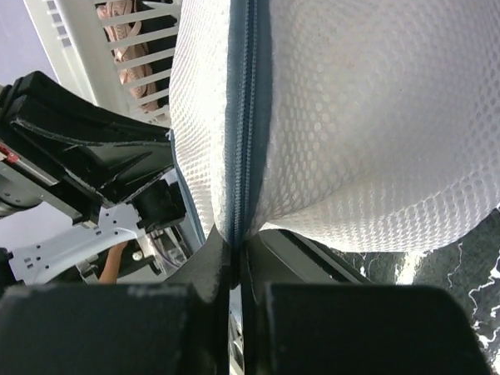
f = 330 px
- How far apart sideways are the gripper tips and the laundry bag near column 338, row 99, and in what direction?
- Right 3.3 centimeters.
